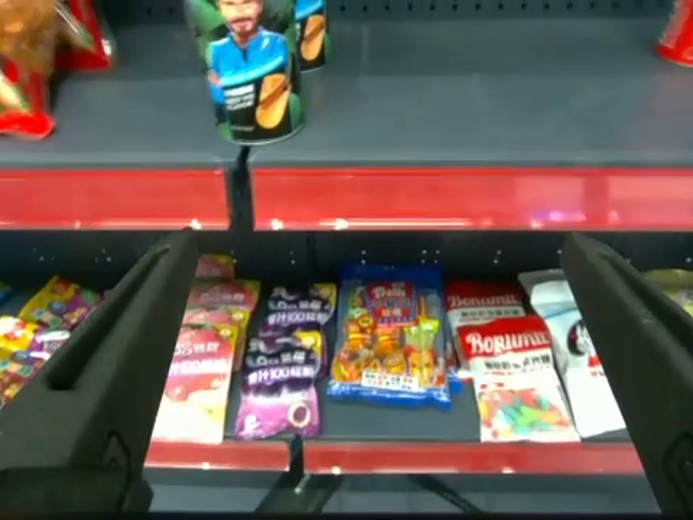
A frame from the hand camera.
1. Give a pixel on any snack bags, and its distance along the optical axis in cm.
x=384, y=332, 67.0 cm
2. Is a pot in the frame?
no
